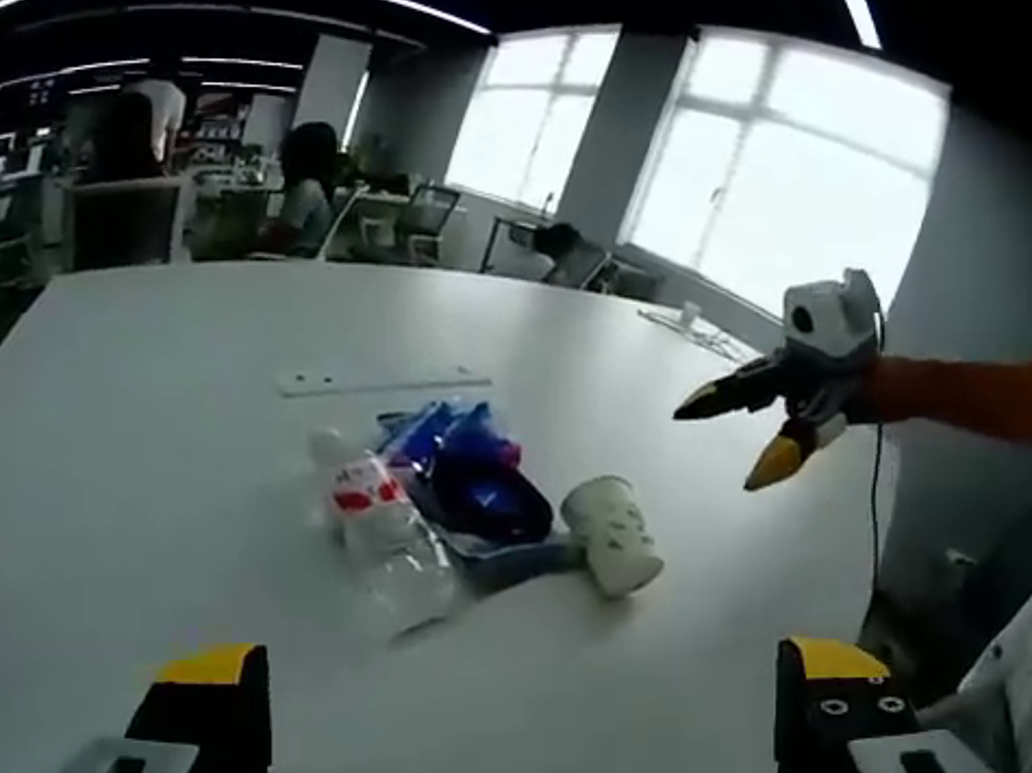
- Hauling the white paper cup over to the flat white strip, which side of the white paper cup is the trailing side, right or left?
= right
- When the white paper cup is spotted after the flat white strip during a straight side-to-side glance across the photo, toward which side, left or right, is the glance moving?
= right
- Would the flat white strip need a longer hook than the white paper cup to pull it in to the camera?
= yes
